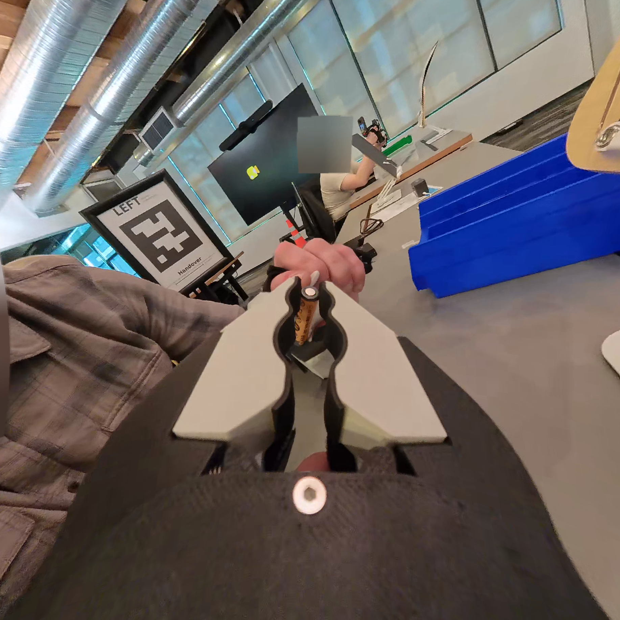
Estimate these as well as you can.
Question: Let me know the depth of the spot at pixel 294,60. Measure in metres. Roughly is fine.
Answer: 4.10 m

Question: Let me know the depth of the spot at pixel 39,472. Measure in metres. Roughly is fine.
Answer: 0.26 m

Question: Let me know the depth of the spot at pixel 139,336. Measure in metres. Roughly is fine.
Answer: 0.39 m

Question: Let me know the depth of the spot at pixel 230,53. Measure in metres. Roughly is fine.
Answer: 3.63 m

